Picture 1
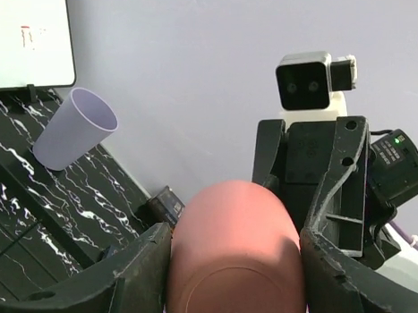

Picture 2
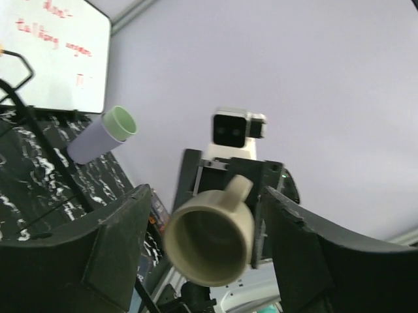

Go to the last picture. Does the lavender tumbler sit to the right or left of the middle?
Left.
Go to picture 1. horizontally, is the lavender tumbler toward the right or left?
Left.
